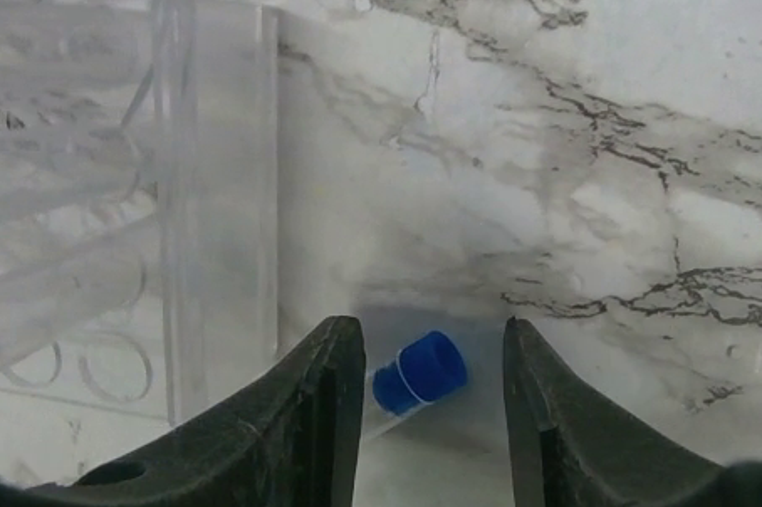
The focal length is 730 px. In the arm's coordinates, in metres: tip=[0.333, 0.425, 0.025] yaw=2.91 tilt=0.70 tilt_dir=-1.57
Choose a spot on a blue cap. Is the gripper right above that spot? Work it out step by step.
Blue cap: at (425, 371)
Where the gripper would land: (434, 330)
Gap right in the picture ≈ -0.001 m
Gap up in the picture ≈ -0.008 m
Picture right, in the arm's axes = (cos(yaw), sin(yaw)) = (cos(2.91), sin(2.91)) = (-0.973, 0.230)
Picture up, in the arm's axes = (-sin(yaw), cos(yaw)) = (-0.230, -0.973)
Move = gap right × picture right + gap up × picture up = -0.001 × (-0.973, 0.230) + (-0.008) × (-0.230, -0.973) = (0.003, 0.008) m
Goal = tip + move = (0.333, 0.425) + (0.003, 0.008) = (0.336, 0.433) m
Length of the move = √(0.003² + 0.008²) = 0.009 m
Lined up (within 0.02 m)? 0.009 < 0.02, so yes
